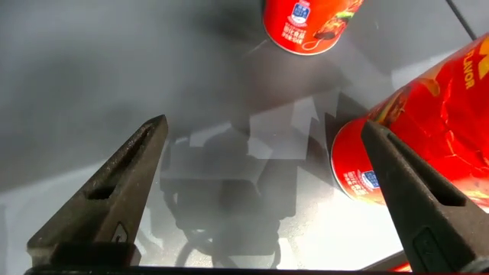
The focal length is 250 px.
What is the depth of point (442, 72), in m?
0.098
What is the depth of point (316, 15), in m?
0.159
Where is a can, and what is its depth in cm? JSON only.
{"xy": [304, 24], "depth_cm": 16.9}
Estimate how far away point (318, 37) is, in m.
0.180
